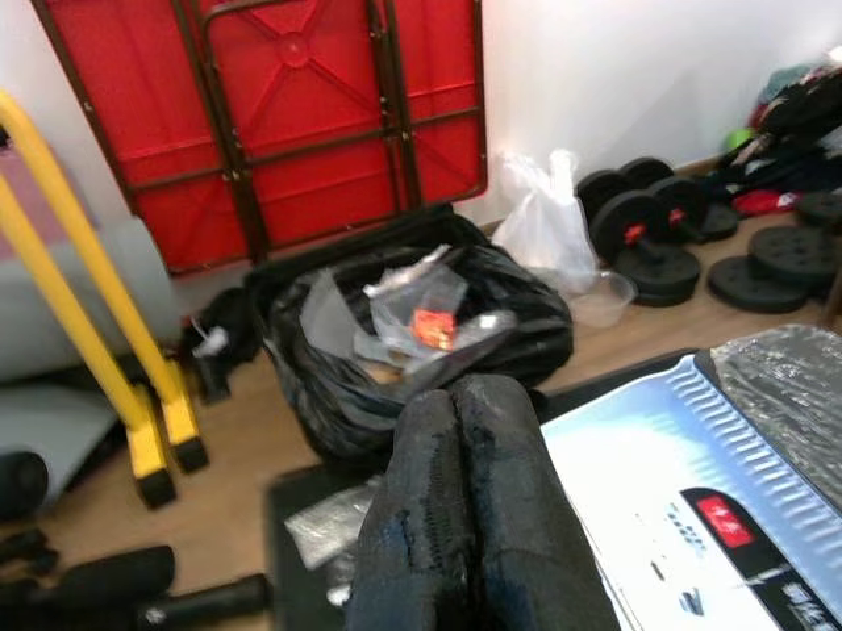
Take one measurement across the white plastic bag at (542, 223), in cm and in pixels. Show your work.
Real size ≈ 21.6 cm
Edges: (495, 233), (583, 215)
Apparent size = √((583 − 495)² + (233 − 215)²) = 90 px
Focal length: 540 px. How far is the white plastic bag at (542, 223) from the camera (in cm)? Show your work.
Depth = focal length × real size ÷ apparent size = 540 × 21.6 ÷ 90 = 129.6 cm
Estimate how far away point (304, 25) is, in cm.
106.5
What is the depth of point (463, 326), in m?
0.952
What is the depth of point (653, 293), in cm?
121.6
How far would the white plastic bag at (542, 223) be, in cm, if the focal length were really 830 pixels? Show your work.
Depth = focal length × real size ÷ apparent size = 830 × 21.6 ÷ 90 = 199.2 cm
